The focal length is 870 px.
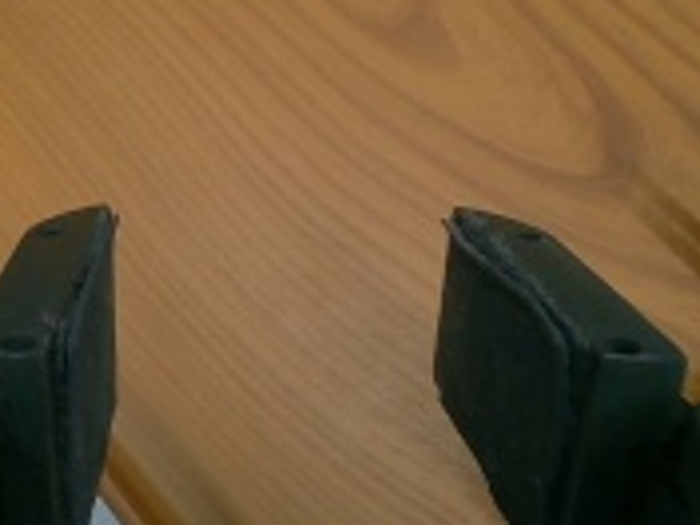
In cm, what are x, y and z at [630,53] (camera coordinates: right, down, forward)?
(6.3, -4.8, 21.1)

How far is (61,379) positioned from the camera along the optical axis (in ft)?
0.234

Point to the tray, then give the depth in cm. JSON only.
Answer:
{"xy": [320, 9], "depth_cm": 19.8}

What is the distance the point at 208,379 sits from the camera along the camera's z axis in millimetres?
151

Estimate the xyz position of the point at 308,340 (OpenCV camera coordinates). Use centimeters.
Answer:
(-0.8, 1.4, 15.9)

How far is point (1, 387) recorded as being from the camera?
6.8 centimetres

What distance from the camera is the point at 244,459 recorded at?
5.74 inches

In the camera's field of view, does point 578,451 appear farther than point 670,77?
No

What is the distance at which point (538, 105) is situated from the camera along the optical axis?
0.650 ft

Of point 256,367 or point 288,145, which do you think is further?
point 288,145

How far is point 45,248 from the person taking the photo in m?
0.088

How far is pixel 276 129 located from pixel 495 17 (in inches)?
2.49

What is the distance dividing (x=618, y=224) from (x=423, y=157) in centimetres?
4.2

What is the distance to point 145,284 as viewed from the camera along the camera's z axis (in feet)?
0.515

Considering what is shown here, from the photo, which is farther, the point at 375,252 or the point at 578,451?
the point at 375,252

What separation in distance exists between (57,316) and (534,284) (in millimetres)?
46

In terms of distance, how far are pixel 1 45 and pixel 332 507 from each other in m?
0.117

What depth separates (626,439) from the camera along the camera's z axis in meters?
0.079
